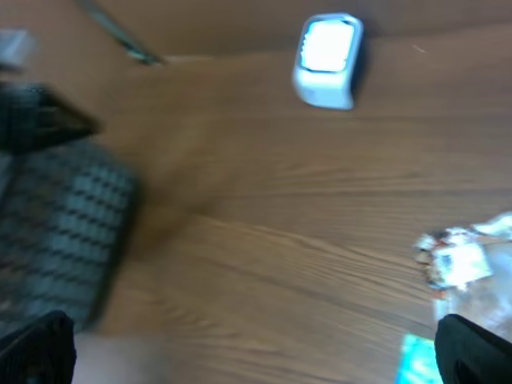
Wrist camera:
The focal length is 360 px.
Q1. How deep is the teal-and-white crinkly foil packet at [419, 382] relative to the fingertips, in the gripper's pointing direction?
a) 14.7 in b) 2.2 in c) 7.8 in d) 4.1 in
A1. c) 7.8 in

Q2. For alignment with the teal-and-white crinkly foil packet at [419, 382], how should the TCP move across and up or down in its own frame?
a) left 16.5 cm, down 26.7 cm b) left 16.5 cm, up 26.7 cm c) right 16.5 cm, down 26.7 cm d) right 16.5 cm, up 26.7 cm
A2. c) right 16.5 cm, down 26.7 cm

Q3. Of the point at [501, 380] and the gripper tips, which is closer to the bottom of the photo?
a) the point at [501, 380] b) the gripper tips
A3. a) the point at [501, 380]

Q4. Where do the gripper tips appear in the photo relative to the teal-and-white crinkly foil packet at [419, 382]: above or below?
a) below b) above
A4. b) above

